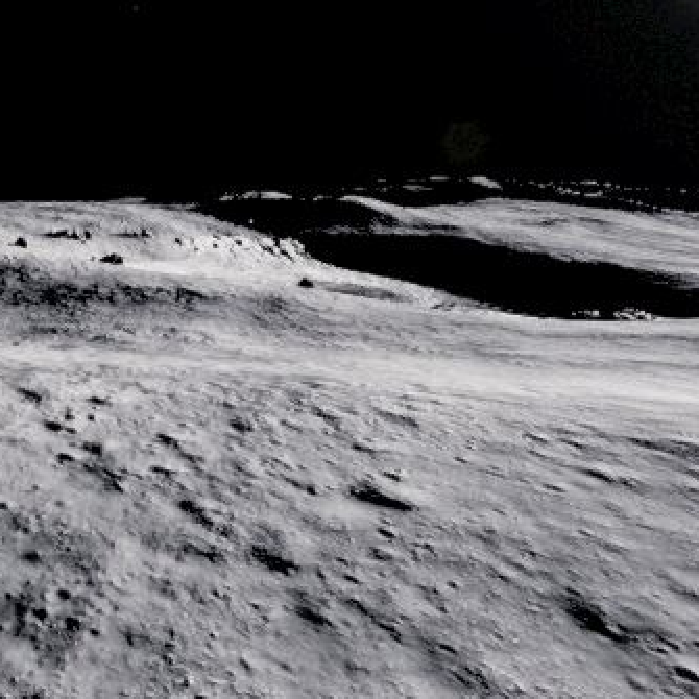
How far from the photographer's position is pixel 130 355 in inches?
1525

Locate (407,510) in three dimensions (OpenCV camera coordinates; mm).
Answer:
(1144, 3011, 13722)

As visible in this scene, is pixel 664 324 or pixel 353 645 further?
pixel 664 324

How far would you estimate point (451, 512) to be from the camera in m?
13.7

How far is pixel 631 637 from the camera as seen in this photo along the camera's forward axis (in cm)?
1028

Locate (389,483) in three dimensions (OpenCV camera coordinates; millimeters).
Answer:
(857, 2744, 15017)

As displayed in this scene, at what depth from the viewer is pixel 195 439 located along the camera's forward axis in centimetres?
1699

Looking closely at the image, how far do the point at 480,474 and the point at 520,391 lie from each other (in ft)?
41.1

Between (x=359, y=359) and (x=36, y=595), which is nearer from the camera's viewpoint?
(x=36, y=595)

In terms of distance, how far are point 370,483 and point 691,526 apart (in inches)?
248

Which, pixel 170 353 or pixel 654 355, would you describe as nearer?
pixel 170 353

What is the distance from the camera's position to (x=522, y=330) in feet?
190

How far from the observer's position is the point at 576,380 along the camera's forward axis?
3384 cm

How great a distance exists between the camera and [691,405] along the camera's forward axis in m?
26.0

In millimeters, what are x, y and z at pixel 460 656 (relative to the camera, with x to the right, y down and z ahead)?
(1480, 3980, 9742)

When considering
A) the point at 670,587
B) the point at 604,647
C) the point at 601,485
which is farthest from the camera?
the point at 601,485

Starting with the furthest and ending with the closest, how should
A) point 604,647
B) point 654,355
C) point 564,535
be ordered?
1. point 654,355
2. point 564,535
3. point 604,647

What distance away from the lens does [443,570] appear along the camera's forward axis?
38.4 feet

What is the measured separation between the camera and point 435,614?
10578 millimetres

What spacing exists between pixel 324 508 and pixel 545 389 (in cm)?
1777

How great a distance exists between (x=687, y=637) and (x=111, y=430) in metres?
12.9

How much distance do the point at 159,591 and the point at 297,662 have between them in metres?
2.53

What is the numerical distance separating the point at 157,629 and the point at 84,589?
1.54 meters
